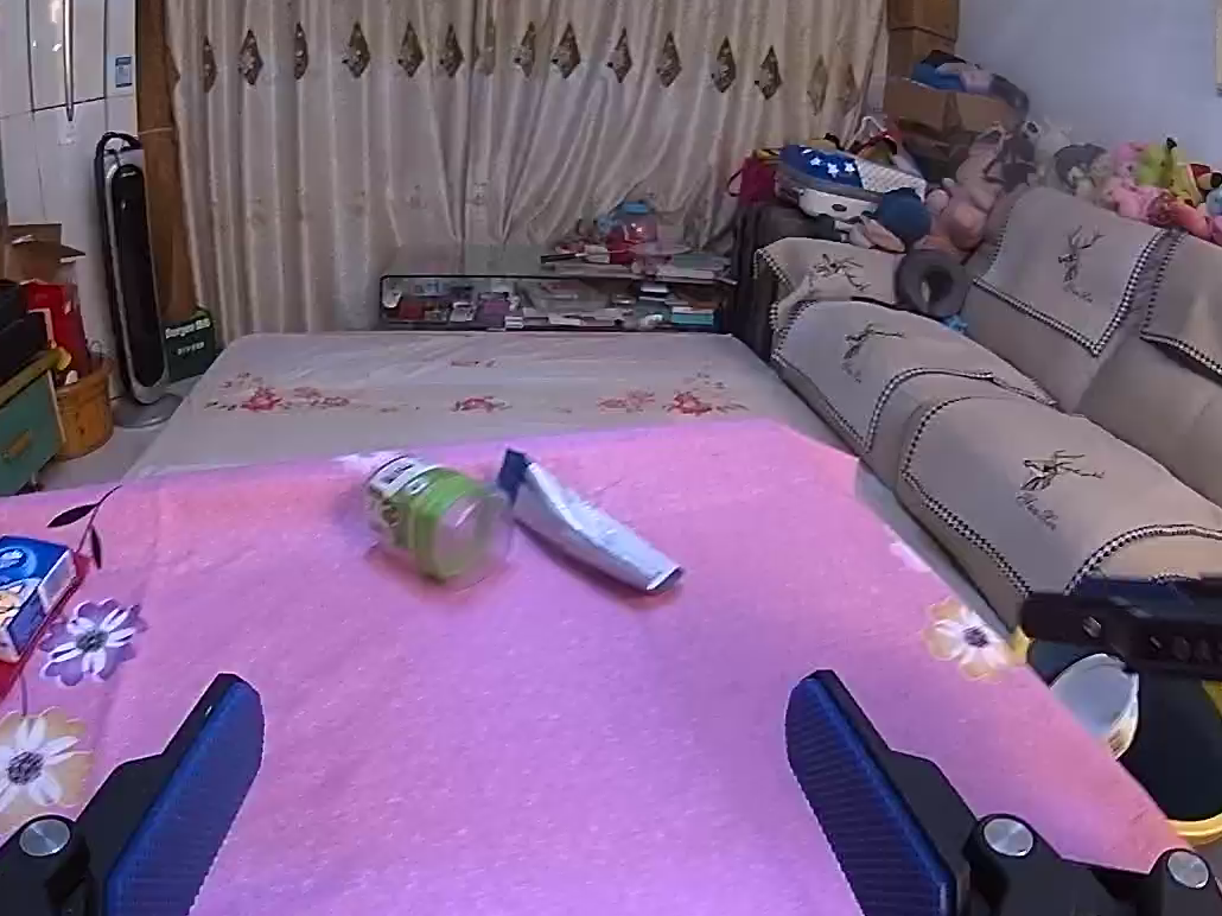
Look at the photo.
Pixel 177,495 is 1.8 centimeters above the tabletop.
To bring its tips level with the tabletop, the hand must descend 14.1 centimeters.
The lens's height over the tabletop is 23.9 centimeters.
